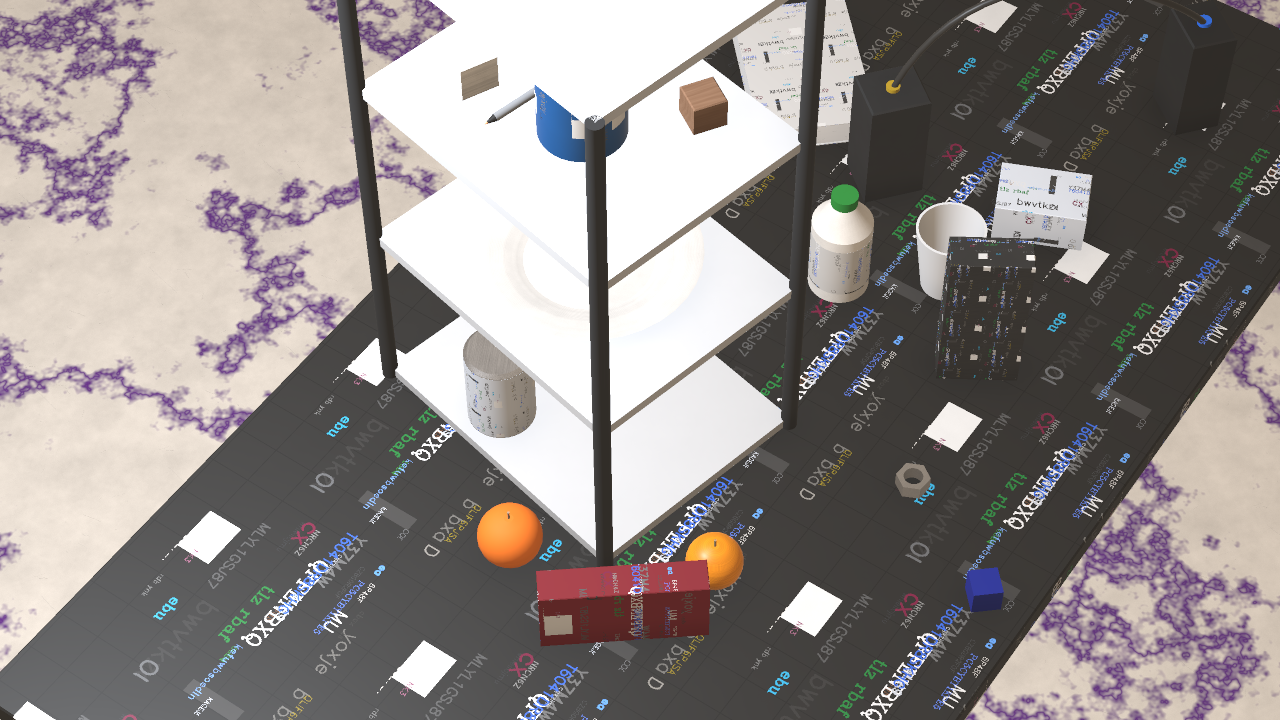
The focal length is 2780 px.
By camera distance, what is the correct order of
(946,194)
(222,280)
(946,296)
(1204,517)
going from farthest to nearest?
(222,280), (1204,517), (946,194), (946,296)

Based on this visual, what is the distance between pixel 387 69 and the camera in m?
2.714

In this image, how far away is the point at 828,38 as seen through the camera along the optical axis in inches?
130.93

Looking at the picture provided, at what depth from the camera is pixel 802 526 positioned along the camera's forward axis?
115.32 inches

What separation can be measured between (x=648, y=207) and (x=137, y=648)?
2.360 ft

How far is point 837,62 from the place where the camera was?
3301mm

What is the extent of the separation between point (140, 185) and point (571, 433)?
4.737 feet

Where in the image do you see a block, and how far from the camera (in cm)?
(703, 105), 263.5 cm

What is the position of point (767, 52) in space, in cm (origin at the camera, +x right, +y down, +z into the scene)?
(15.2, -36.6, 331.2)

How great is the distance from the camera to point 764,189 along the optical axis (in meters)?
3.221

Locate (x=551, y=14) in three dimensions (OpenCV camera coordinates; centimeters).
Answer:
(-7.8, -30.4, 244.9)

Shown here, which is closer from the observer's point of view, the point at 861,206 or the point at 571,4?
the point at 571,4

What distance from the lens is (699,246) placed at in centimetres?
284.1

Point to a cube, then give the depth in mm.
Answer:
[984,589], 2842 mm

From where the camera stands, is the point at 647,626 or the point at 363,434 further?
the point at 363,434

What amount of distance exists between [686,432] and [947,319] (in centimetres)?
30.4

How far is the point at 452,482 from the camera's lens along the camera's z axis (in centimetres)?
296.6

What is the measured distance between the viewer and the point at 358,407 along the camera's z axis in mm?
3028

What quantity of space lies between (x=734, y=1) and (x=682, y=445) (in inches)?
26.11
